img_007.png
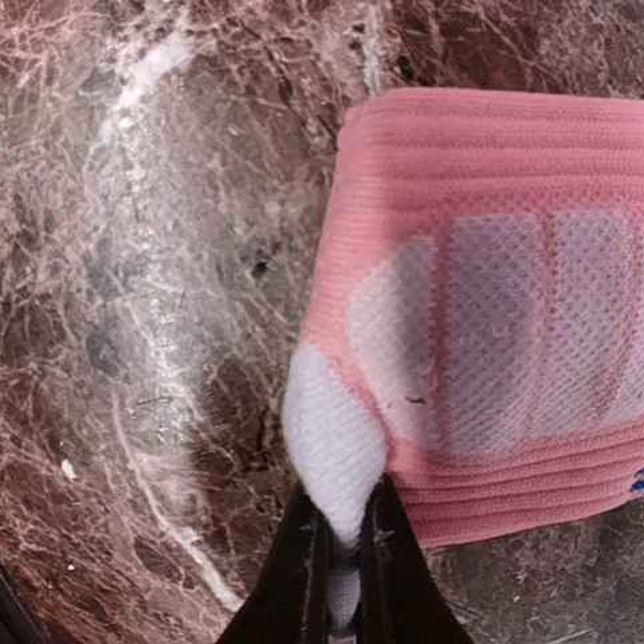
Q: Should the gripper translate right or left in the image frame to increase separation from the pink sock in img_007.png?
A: left
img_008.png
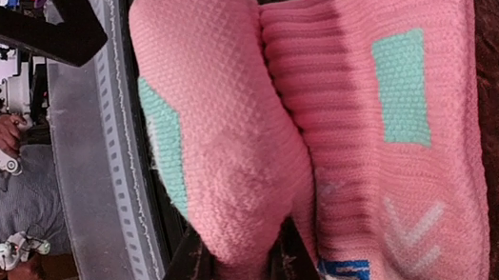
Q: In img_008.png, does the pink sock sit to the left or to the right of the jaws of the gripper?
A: right
